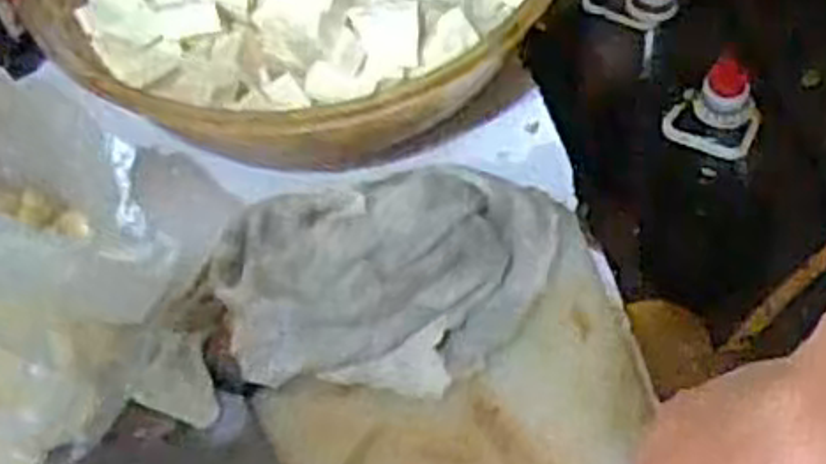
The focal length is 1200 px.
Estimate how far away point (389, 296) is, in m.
0.54
